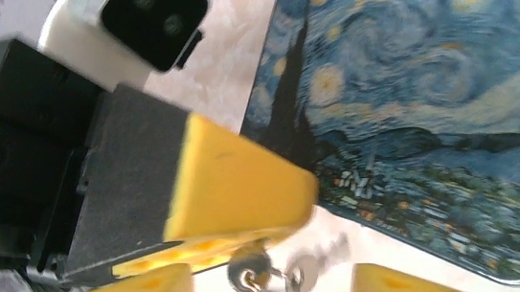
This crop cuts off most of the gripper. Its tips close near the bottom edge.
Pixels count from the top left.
the night-sky tin box at 424,98 in-plane gripper correction (cm; use signs: + is right and down) = (6, -2)
tool tip to the night-sky tin box at 424,98 along axis (cm) = 8
